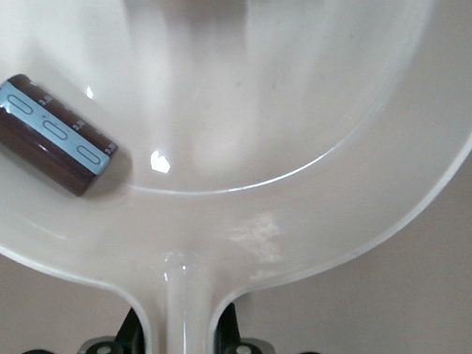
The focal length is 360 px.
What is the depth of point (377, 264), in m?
0.217
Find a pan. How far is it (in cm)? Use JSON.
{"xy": [278, 112], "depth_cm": 18.0}
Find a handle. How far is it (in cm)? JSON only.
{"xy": [183, 327], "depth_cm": 13.9}
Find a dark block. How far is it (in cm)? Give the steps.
Pixel: (48, 145)
Edge pixels: (27, 161), (65, 106)
Size in pixels = √((65 − 27)² + (161 − 106)²) = 67 px
Real size ≈ 3.1 cm
Depth = focal length × real size / size in pixels = 360 × 3.1 / 67 = 16.7 cm
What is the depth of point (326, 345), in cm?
23.8
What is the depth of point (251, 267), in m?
0.152
